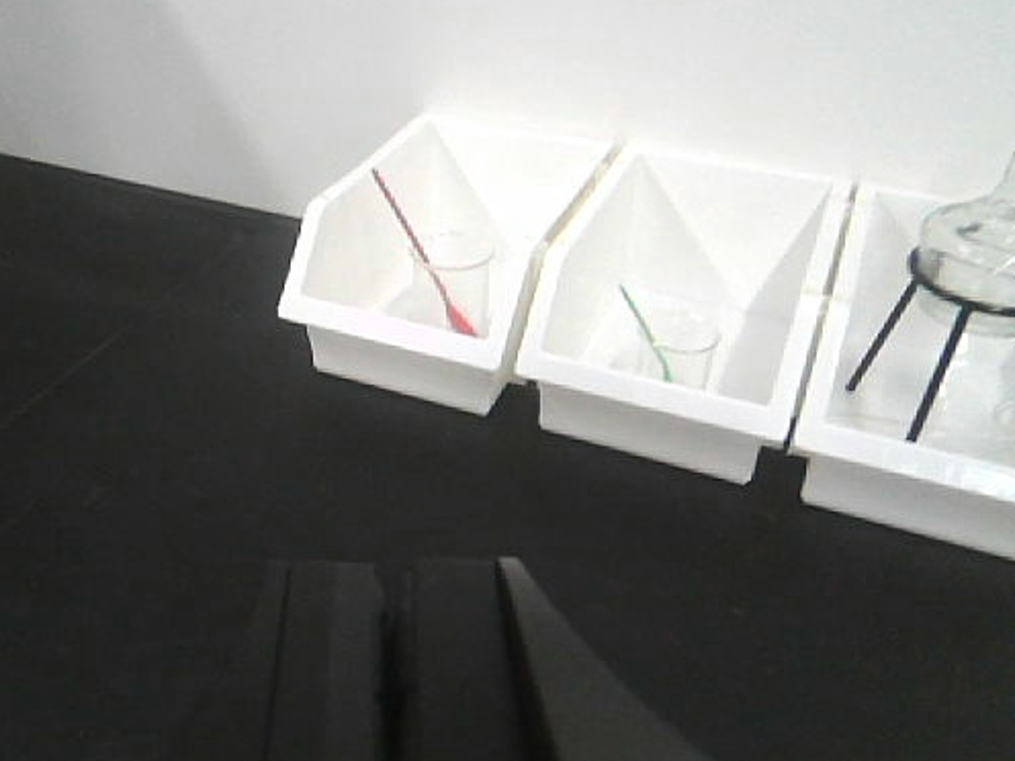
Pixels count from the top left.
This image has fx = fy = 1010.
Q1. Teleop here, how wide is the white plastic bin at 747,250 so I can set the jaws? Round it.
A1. 15 cm.

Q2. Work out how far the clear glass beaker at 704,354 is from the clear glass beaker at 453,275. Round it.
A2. 18 cm.

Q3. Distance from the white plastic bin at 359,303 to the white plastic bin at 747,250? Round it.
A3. 28 cm.

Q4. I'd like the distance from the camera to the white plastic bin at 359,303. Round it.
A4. 69 cm.

